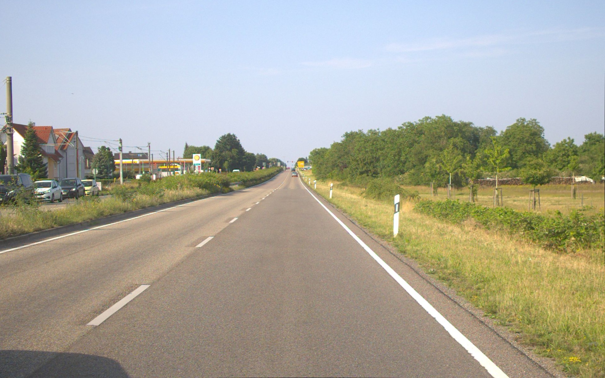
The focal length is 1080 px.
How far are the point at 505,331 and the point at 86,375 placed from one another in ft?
16.0

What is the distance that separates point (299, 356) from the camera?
9.64m

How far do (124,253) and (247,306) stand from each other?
370 inches

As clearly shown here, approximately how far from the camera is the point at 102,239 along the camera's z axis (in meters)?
27.2

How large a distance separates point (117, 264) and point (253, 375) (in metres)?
11.0

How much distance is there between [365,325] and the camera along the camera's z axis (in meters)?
11.7

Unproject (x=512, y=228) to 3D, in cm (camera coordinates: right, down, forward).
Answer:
(646, 132, 3289)

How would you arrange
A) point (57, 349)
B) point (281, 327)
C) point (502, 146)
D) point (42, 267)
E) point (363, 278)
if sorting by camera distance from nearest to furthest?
point (57, 349), point (281, 327), point (363, 278), point (42, 267), point (502, 146)

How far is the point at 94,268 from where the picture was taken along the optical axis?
18581 millimetres

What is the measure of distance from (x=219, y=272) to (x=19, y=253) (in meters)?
5.50

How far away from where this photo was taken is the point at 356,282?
1659cm

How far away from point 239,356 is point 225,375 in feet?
2.86

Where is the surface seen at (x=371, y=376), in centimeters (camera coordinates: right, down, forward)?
(56, 152, 862)

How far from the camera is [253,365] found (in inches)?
360

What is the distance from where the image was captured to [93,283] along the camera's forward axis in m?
15.9

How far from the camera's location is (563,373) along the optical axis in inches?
353

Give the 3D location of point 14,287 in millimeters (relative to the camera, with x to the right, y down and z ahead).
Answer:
(-4010, 1428, 15113)

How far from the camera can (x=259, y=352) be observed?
9.82 meters

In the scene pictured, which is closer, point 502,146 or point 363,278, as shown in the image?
point 363,278

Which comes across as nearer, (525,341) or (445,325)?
(525,341)

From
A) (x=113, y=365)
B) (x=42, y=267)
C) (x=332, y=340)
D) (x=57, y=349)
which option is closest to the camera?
(x=113, y=365)

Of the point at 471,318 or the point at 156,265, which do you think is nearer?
the point at 471,318

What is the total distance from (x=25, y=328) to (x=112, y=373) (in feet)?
9.40
